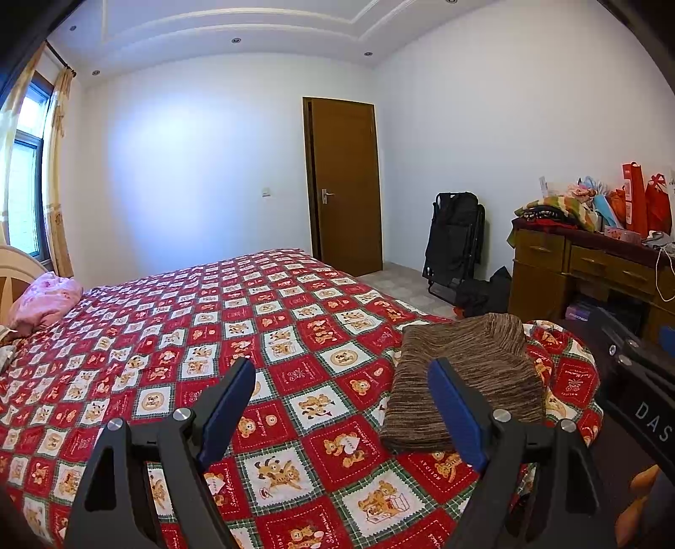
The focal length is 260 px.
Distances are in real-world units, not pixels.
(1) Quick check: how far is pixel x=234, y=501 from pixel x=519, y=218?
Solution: Pixel x=234, y=501 and pixel x=519, y=218 sit about 141.9 centimeters from each other.
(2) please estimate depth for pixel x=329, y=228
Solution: Measured from the camera, pixel x=329, y=228 is 262.6 centimeters away.
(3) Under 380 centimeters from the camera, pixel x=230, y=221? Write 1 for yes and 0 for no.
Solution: 1
